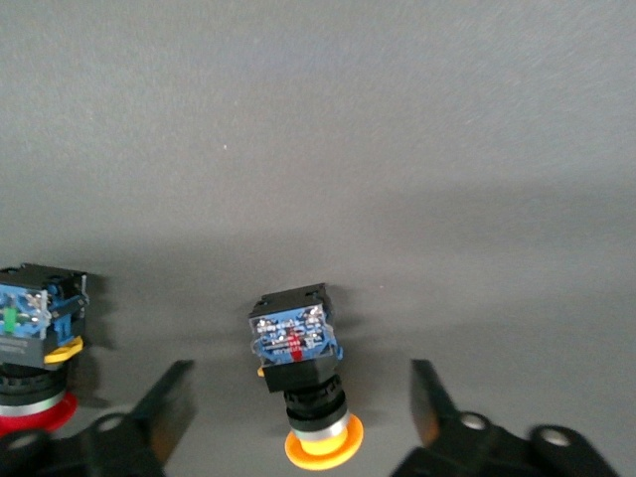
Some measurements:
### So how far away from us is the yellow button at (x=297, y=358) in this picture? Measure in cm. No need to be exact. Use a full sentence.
From the lens, the yellow button at (x=297, y=358) is about 17 cm away.

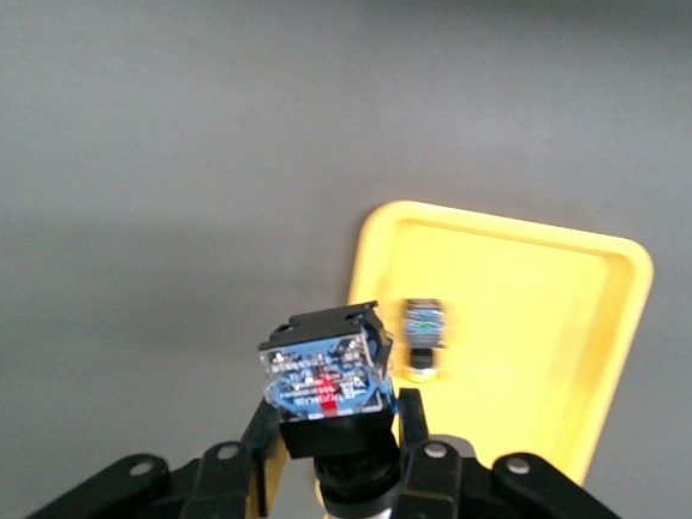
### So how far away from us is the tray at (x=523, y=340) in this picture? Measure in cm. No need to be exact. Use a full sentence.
From the lens, the tray at (x=523, y=340) is about 46 cm away.

